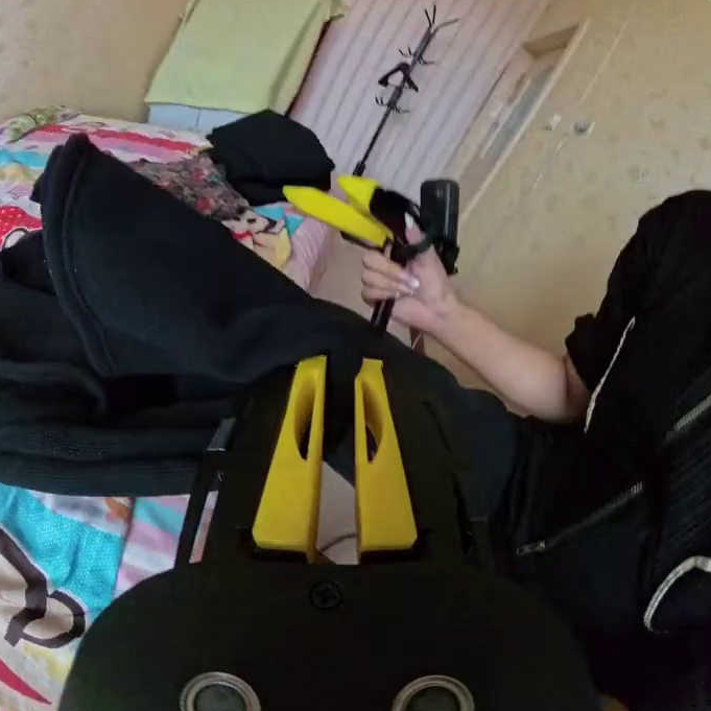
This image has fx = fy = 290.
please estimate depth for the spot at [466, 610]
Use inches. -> The z-distance from the camera to the spot at [466, 610] is 1.6 inches.
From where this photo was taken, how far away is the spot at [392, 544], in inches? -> The spot at [392, 544] sits 2.4 inches from the camera.
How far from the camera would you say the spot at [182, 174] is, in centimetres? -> In this image, the depth of the spot at [182, 174] is roughly 50.9 centimetres.
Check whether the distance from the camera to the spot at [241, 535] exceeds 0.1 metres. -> no
